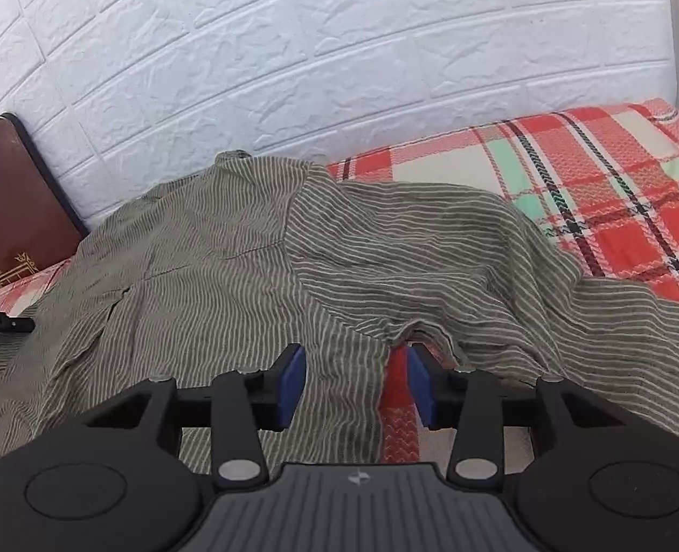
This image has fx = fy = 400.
From where the camera is, is the spot at column 376, row 351 the more distant one compared to the spot at column 253, row 95?
A. Yes
B. No
B.
Which object, the spot at column 325, row 285 or the spot at column 128, row 212, has more distance to the camera?
A. the spot at column 325, row 285
B. the spot at column 128, row 212
B.
how far away is the spot at column 364, row 202 from the camera in this shot
A. 276 mm
B. 58 mm
C. 127 mm
A.
Work out how far the spot at column 351, row 104 is from the camera's viewpoint.
A. 552 mm
B. 380 mm
C. 262 mm
B.
I'd like the distance from the camera to the spot at column 519, row 111.
A. 77 mm
B. 363 mm
C. 217 mm
D. 129 mm
B.
